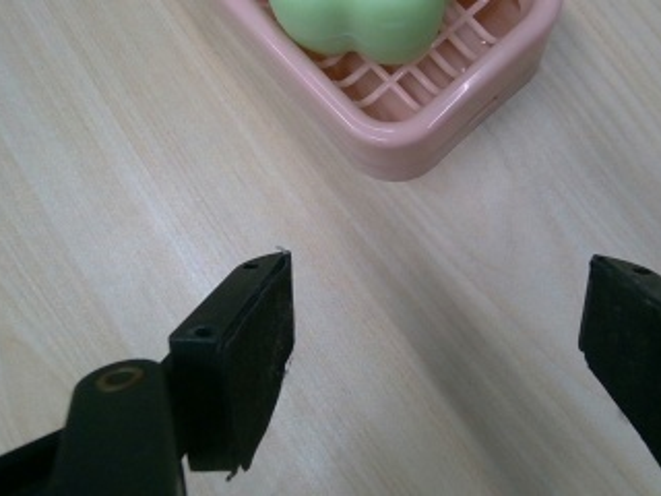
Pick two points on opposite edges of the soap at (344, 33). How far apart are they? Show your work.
True size ~ 4.4 cm
Endpoints: (288, 33), (436, 33)
Size in the image = 436 - 288 = 148 px
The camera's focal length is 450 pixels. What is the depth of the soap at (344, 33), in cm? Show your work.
Distance = focal length * true size / size in the image = 450 * 4.4 / 148 = 13.4 cm
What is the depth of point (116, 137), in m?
0.17
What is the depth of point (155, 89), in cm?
17.3
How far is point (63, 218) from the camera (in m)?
0.17
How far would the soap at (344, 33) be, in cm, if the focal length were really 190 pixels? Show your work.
Distance = focal length * true size / size in the image = 190 * 4.4 / 148 = 5.6 cm
